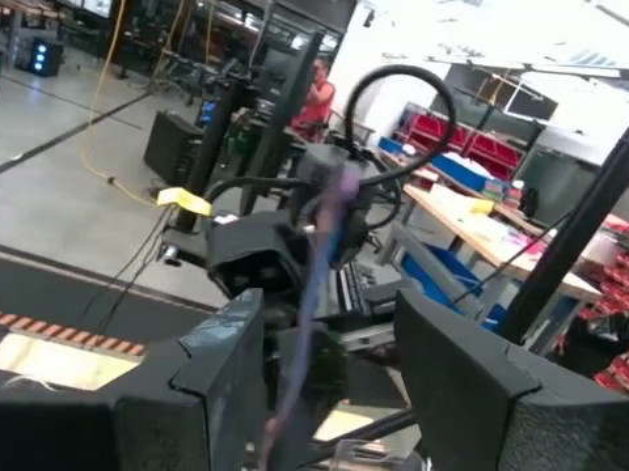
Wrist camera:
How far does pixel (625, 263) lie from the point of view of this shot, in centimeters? I'd say 337.8 centimeters.
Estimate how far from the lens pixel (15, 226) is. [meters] Approximately 2.455 meters.
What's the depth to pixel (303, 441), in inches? Its depth is about 8.6 inches.
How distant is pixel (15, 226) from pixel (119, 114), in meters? About 3.164 meters.
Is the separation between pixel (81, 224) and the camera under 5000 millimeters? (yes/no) Yes
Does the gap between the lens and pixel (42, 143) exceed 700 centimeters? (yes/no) No
